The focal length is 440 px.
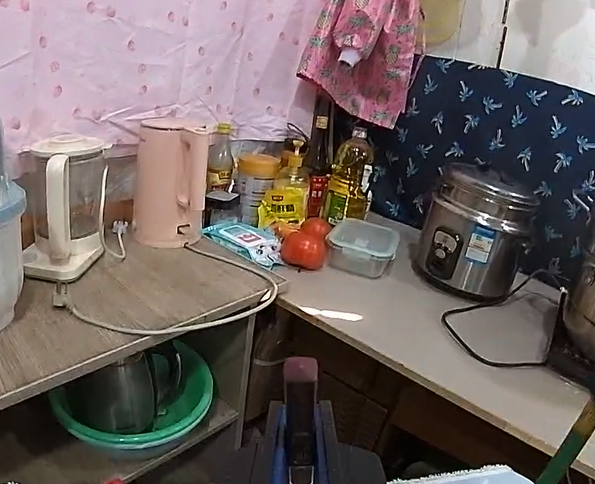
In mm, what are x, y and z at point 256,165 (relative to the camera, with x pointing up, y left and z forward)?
(184, 97, 1026)

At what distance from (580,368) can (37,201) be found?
102.0 centimetres

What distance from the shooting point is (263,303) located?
0.685 metres

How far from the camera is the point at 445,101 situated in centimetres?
112.2

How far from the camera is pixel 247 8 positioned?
0.992 meters

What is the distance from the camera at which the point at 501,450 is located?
2.054 ft

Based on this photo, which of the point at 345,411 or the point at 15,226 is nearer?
the point at 15,226

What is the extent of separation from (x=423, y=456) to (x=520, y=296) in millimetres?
463

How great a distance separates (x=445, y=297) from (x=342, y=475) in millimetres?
889

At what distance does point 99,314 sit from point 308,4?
97.7 cm

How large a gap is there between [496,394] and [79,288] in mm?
705

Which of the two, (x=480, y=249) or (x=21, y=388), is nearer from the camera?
(x=21, y=388)

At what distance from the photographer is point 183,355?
90.3cm

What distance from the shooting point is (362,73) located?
46.07 inches

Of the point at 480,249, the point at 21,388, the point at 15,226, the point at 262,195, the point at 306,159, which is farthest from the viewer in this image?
the point at 306,159

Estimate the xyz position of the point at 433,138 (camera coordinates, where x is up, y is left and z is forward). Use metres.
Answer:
(0.303, -0.383, 1.179)

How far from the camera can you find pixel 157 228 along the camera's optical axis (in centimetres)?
84.3

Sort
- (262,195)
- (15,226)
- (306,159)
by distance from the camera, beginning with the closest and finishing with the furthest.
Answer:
(15,226), (262,195), (306,159)

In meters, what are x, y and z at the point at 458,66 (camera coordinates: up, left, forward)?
(0.490, -0.431, 1.069)

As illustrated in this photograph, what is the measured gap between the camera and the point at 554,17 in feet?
3.121

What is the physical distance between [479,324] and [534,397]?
0.729 feet

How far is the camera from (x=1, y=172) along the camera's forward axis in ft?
1.767
